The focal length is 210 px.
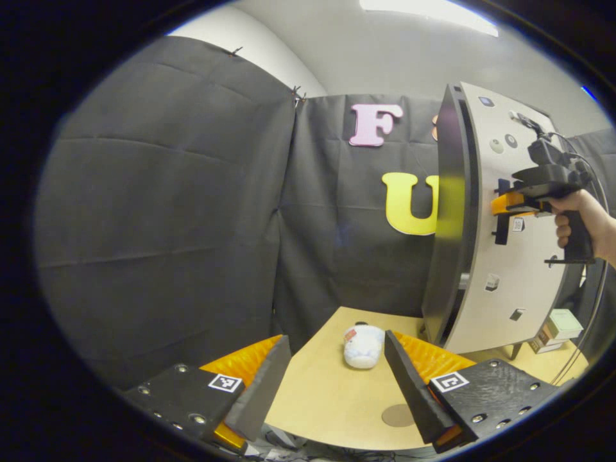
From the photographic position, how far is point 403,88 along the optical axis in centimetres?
176.2

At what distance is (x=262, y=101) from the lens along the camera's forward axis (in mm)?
884

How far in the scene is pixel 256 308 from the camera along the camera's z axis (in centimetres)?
90.1

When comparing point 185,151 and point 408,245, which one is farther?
point 408,245

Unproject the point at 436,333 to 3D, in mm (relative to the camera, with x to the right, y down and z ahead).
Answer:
(330, 316, 401)

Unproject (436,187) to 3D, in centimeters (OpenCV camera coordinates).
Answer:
(57.3, -23.3, 77.8)

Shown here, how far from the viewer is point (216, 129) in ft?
2.280

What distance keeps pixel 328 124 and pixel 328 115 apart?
7.9cm

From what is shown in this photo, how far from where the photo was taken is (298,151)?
1.031 meters

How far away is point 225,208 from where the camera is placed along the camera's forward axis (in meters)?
0.790

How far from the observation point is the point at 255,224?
91.9cm

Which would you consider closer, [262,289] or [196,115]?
[196,115]

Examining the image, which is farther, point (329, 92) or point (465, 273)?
point (329, 92)

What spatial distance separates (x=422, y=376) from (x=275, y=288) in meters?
1.063

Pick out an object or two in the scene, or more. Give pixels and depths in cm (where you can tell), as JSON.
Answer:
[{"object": "cable", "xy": [601, 287]}, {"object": "small white bottle", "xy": [364, 345], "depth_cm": 49.1}, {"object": "round brown coaster", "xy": [397, 414]}, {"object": "wooden table", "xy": [325, 405]}]

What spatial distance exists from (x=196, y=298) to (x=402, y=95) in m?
1.549

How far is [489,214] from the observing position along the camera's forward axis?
1.021 ft

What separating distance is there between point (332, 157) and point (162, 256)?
0.913 m
